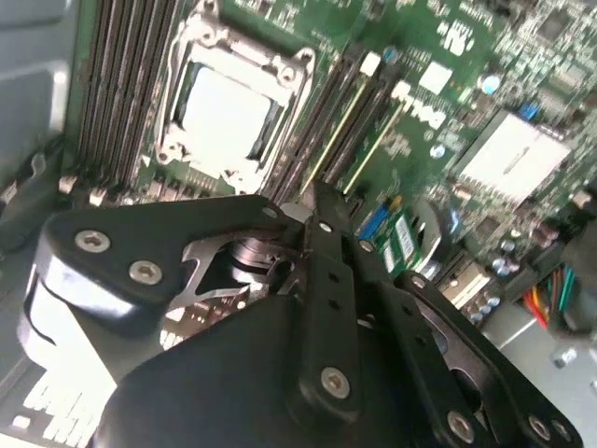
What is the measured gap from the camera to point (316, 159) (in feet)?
0.742

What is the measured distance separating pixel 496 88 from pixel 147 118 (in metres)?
0.201

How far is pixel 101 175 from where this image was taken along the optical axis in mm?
245

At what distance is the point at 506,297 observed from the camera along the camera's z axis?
252mm

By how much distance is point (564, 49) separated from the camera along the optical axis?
185 mm

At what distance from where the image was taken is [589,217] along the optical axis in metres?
0.222

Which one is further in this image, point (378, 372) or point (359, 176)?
point (359, 176)

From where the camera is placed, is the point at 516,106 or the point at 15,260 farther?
the point at 15,260

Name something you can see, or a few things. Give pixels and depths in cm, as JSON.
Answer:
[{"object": "socket", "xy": [340, 120], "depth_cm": 21.2}]

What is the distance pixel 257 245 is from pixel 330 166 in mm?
124

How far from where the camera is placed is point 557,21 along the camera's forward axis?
17.9 centimetres

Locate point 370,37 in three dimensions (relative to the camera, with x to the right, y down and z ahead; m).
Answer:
(0.038, -0.095, 0.190)

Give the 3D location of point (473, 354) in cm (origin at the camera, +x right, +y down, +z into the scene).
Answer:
(4.8, 3.7, 10.1)

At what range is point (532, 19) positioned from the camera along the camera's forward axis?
18.0 cm

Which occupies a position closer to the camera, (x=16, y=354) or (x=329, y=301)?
(x=329, y=301)

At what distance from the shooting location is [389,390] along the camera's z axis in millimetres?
77

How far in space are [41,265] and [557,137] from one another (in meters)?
0.239
